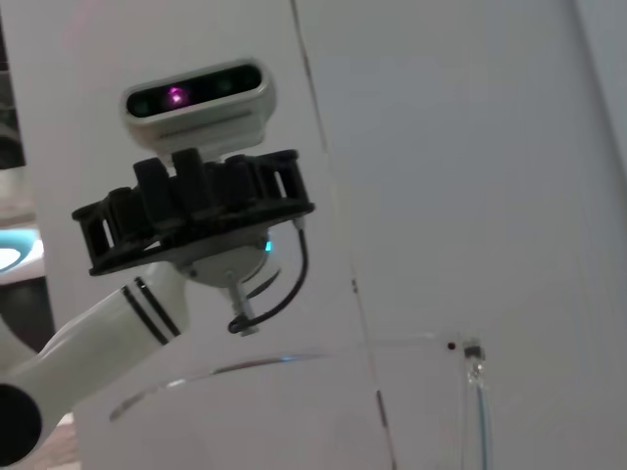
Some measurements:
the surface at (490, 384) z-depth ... 75.2 centimeters
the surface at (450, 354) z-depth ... 75.7 centimeters
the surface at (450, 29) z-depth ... 77.7 centimeters
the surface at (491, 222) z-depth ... 76.2 centimeters
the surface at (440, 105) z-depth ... 77.3 centimeters
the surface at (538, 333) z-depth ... 75.1 centimeters
